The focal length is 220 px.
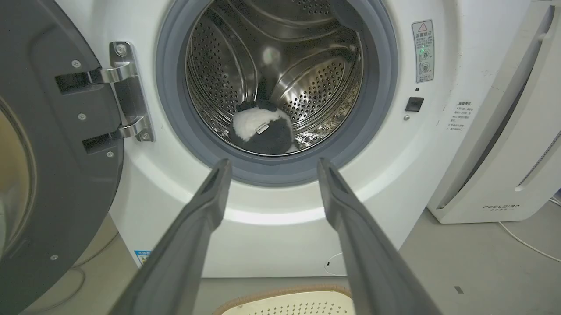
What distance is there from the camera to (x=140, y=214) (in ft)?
1.302

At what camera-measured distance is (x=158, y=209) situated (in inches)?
15.40

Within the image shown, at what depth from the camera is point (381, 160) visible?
37.8 centimetres

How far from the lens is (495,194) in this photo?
2.137 ft

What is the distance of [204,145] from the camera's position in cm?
35.5

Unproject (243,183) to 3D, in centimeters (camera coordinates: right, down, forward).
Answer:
(-6.4, 5.8, 39.7)

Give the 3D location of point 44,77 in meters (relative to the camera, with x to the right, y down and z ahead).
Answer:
(-0.233, -0.075, 0.202)

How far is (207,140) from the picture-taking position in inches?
15.04

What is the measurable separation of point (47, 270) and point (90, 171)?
0.493 ft

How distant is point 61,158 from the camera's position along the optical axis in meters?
0.237

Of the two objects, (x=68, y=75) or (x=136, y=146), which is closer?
(x=68, y=75)

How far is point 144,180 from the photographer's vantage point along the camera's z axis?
35.6 centimetres

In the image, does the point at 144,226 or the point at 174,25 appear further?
the point at 144,226

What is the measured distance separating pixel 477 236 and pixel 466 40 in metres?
0.770

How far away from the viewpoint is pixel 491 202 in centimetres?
67.5

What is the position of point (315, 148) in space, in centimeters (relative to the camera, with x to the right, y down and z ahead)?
(7.6, -0.8, 43.7)

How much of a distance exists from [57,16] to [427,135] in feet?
1.601

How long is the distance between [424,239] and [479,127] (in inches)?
15.24

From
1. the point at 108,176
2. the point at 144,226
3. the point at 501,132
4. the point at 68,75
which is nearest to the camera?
the point at 68,75

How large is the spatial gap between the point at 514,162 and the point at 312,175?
0.641 m

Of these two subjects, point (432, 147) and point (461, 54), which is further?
point (432, 147)

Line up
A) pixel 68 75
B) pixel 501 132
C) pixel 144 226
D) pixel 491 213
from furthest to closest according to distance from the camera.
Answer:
pixel 491 213 > pixel 501 132 > pixel 144 226 > pixel 68 75

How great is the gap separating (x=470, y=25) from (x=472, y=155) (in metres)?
0.530
